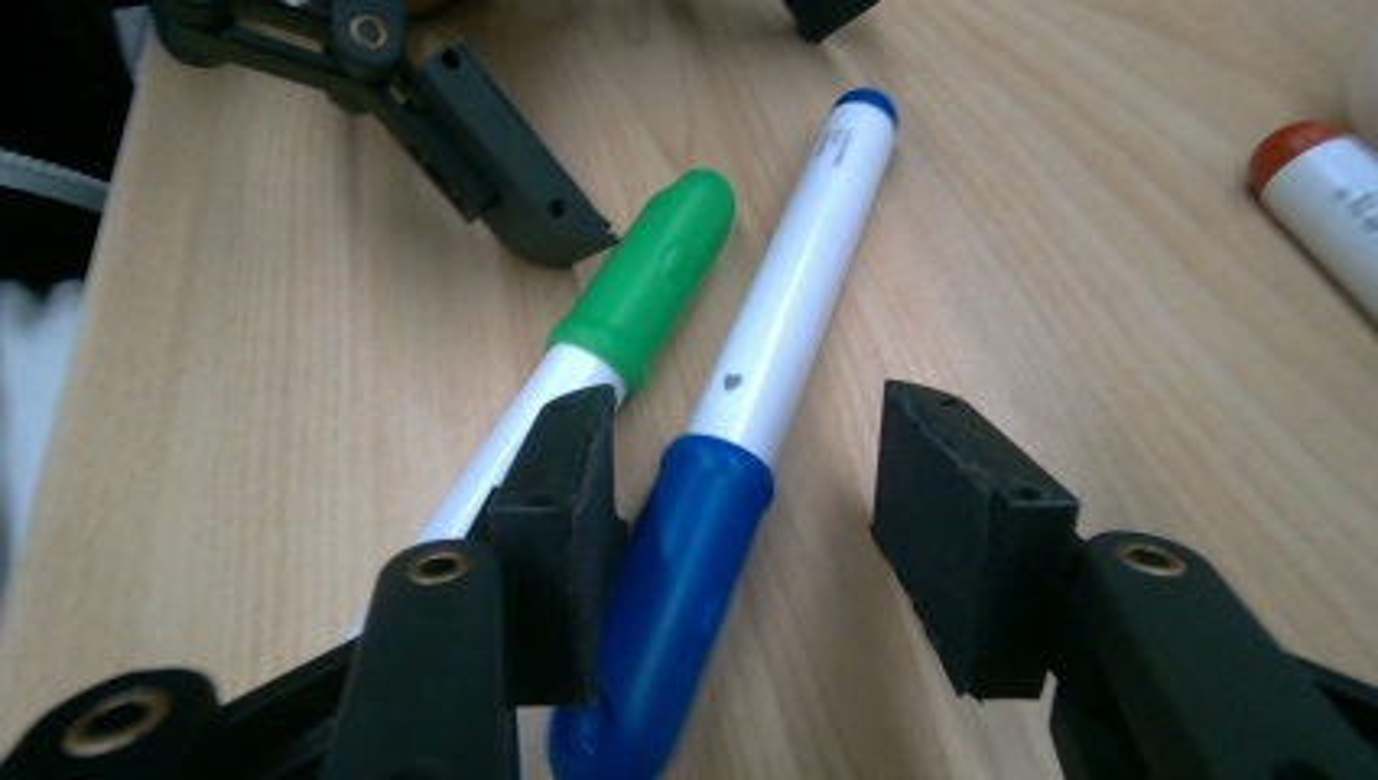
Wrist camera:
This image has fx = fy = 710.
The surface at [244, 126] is 0 in above the table.
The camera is 4 in above the table.
